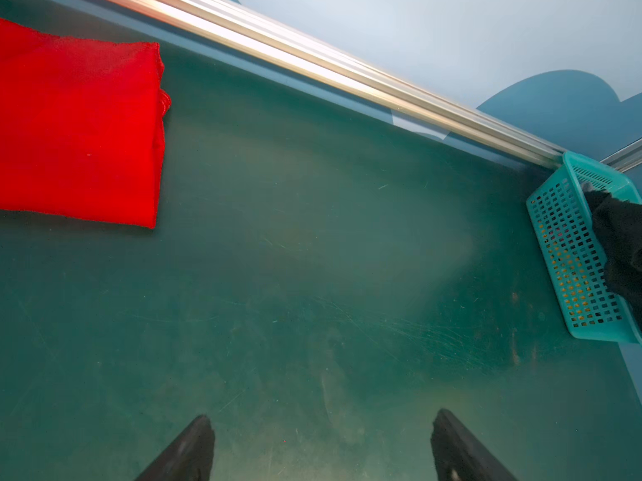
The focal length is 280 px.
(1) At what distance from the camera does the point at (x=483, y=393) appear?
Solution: around 0.386 meters
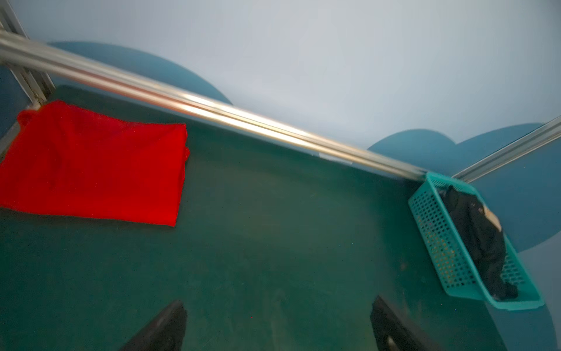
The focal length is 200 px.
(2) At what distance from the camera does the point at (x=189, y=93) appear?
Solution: around 0.390 meters
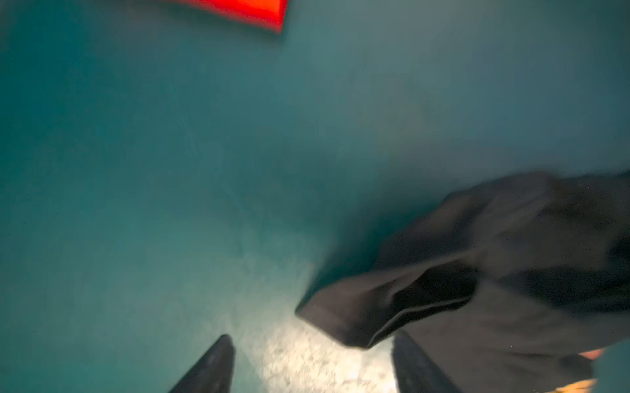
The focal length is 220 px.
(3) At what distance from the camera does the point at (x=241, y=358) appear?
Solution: around 0.195 meters
